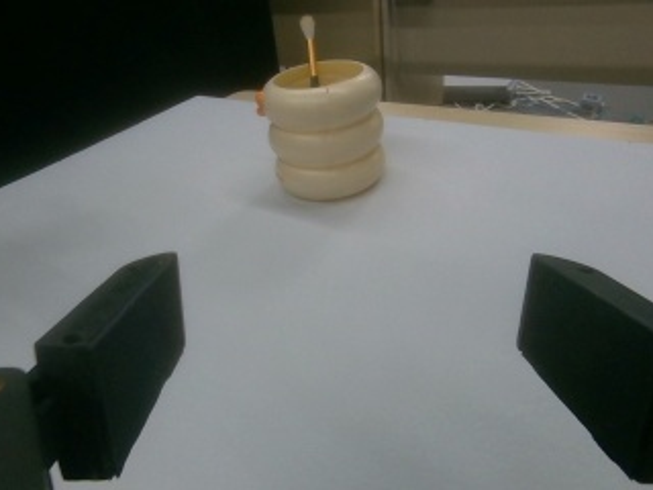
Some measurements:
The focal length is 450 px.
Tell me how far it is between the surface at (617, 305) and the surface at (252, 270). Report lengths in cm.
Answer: around 27.5cm
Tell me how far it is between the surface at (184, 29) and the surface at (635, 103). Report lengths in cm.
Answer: around 171.2cm
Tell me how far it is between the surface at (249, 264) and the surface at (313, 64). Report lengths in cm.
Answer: around 19.3cm
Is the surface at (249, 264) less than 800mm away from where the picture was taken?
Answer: yes
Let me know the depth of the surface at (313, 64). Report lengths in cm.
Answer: around 39.8cm
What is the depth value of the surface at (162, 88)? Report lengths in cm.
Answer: around 129.1cm
